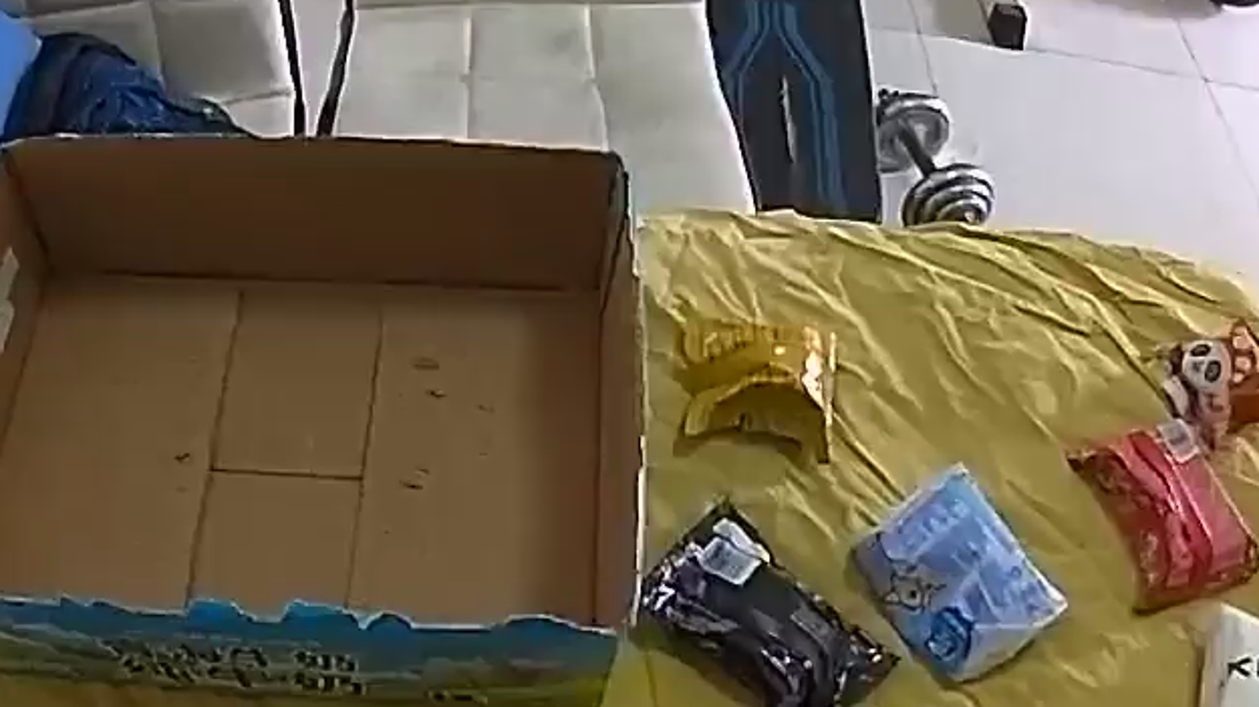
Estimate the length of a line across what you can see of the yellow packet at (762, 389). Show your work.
Real size ≈ 8.0 cm
Endpoints: (683, 385), (832, 393)
Size in the image = sqrt((832 - 683)^2 + (393 - 385)^2) = 149 px
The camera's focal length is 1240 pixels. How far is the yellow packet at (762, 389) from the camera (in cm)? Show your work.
Depth = focal length * real size / size in the image = 1240 * 8.0 / 149 = 66.6 cm
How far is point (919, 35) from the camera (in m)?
2.010
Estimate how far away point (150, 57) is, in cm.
120.8
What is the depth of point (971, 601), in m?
0.584
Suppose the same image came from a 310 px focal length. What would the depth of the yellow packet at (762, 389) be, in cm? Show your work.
Depth = focal length * real size / size in the image = 310 * 8.0 / 149 = 16.6 cm
